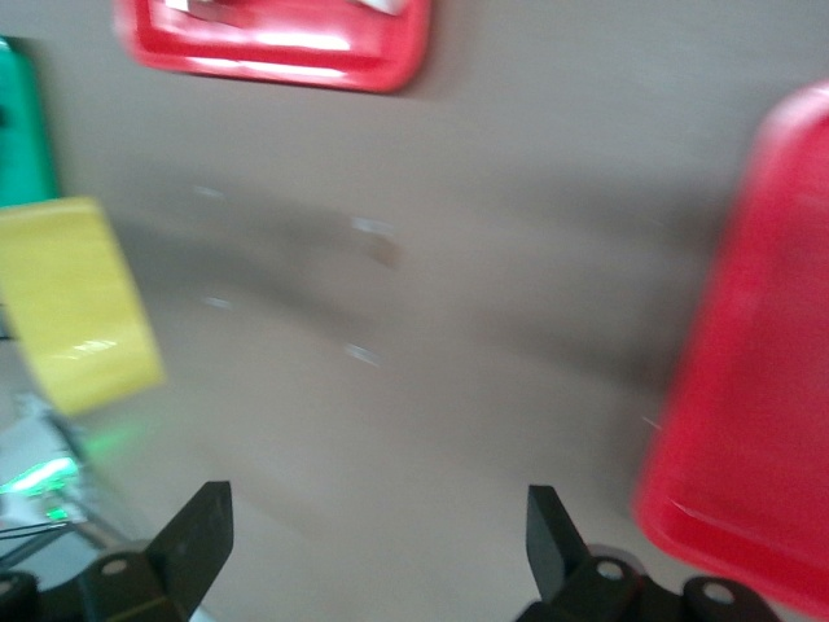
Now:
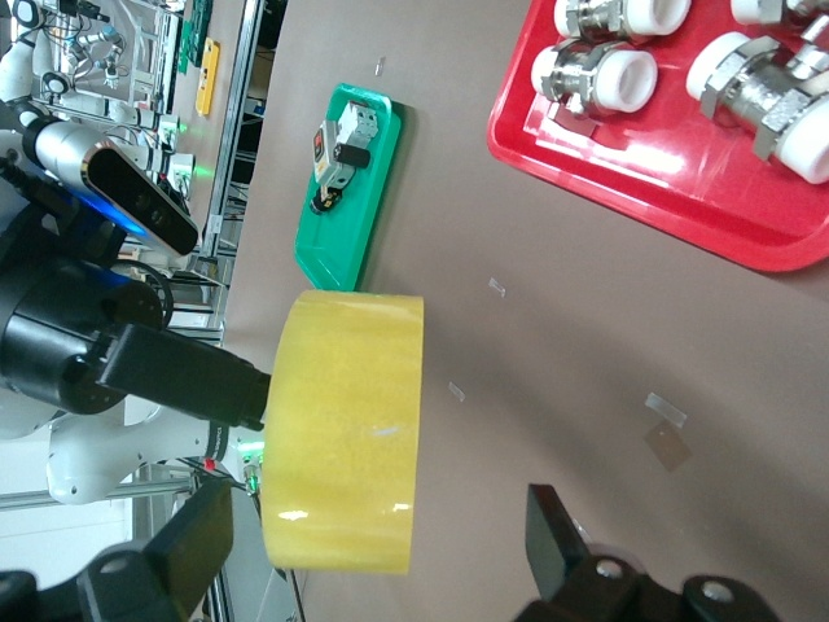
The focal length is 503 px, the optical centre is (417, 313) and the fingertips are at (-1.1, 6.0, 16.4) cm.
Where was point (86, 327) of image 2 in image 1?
out of view
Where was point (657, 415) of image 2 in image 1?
[370, 233]
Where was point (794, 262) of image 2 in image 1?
[399, 76]
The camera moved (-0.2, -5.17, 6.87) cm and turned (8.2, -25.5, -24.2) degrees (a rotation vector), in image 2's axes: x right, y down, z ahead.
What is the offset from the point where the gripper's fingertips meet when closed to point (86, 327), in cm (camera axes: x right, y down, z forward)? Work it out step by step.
Same point in image 1: out of view, so can't triangulate
Depth ≈ 19.3 cm
Right of the camera ≈ -12.9 cm
Down from the camera ≈ 0.5 cm
Offset = (right, down, depth) - fingertips = (-12.9, 0.5, 19.3) - (-1.1, 6.0, 16.4) = (-11.8, -5.5, 2.9) cm
Is that point where the fingertips would close? no
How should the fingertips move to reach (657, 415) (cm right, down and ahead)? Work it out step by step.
Same point in image 1: (370, 233)
Lens distortion: small
Corrected for the turn = (370, 233) rotated by (-8.2, 25.5, 24.2) degrees = (619, 338)
Disparity in y = 338 - 415 = -77 px
Pixels from centre = 338 - 313 = 25 px
Depth = (focal length × move down - pixels from centre × move ahead) / disparity = (503 × (-5.17) - 25 × 6.87) / (-77) = (-2600.51 - 171.75) / (-77) = -2772.26 / (-77) = 36.0 cm
Right of the camera ≈ 17.3 cm
Down from the camera ≈ 7.4 cm
Offset = (right, down, depth) - fingertips = (17.3, 7.4, 36.0) - (-1.1, 6.0, 16.4) = (18.4, 1.4, 19.6) cm
Is that point where the fingertips would close? no
